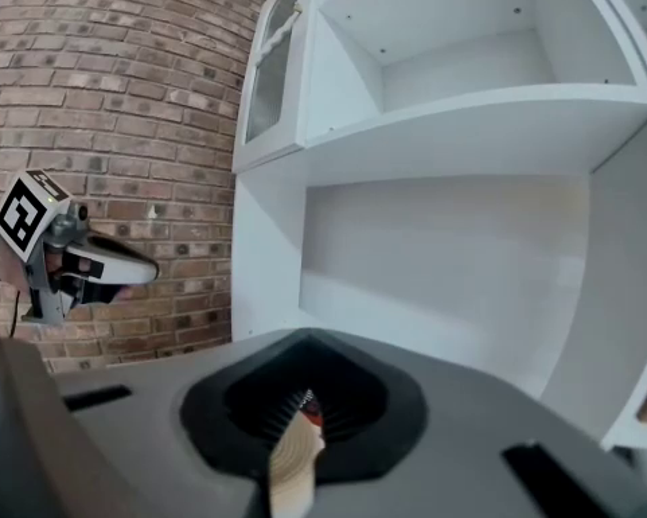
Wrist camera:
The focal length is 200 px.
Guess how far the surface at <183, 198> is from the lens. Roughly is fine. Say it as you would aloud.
fifty-one centimetres

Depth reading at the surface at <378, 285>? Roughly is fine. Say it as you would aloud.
fifty-eight centimetres

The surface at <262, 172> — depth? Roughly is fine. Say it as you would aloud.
forty-five centimetres

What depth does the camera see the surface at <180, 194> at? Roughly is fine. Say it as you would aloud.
fifty centimetres

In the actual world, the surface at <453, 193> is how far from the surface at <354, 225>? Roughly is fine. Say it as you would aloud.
thirty centimetres

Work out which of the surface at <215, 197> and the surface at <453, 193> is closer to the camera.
the surface at <453, 193>

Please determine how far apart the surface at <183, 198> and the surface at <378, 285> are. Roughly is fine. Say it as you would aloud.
sixty-two centimetres

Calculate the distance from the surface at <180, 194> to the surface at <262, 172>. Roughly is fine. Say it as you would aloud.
twenty-seven centimetres

